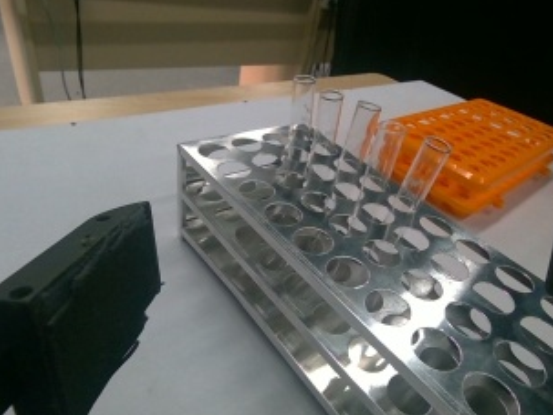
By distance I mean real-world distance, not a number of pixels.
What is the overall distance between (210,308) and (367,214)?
10.5 cm

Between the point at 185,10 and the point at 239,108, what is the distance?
1.270m

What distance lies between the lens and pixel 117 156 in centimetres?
35.9

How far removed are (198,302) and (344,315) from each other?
11.0cm

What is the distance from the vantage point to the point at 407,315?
0.152m

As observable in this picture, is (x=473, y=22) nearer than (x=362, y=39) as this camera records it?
Yes

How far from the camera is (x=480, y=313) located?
0.520 ft

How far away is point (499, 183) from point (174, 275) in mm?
285

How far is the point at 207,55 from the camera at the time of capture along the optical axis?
5.577 ft

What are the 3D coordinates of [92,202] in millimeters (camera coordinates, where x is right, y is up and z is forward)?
(-134, 4, 301)

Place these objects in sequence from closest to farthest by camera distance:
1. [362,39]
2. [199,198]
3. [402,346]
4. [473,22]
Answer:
[402,346]
[199,198]
[473,22]
[362,39]

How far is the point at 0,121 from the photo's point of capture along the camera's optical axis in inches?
16.27

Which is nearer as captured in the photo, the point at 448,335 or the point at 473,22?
the point at 448,335

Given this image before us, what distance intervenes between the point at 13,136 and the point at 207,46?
1448 millimetres

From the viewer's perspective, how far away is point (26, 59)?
53.93 inches

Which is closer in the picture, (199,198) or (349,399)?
(349,399)

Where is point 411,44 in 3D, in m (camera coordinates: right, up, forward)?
(0.508, 0.611, 1.443)

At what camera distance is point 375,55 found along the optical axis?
151.1cm

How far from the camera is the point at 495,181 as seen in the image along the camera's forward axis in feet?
1.076

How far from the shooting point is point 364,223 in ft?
0.658

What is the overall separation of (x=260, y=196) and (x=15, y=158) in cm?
24.1

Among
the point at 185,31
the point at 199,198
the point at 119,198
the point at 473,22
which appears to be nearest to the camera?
the point at 199,198

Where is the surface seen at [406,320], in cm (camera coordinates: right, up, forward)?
(5.0, -4.4, 14.9)
